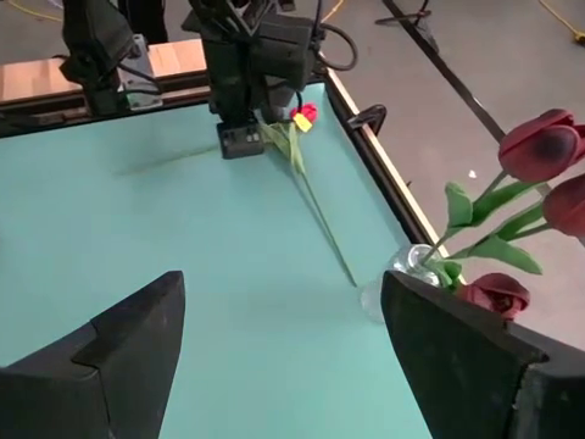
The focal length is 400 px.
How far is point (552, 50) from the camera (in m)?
2.35
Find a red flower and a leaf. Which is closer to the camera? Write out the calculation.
Red flower: pixel (546, 144), depth ≈ 20.8 cm
Leaf: pixel (495, 249), depth ≈ 27.9 cm
Comparison: 20.8 < 27.9
Answer: red flower
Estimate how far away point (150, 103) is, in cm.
63.3
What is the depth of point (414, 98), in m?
2.03
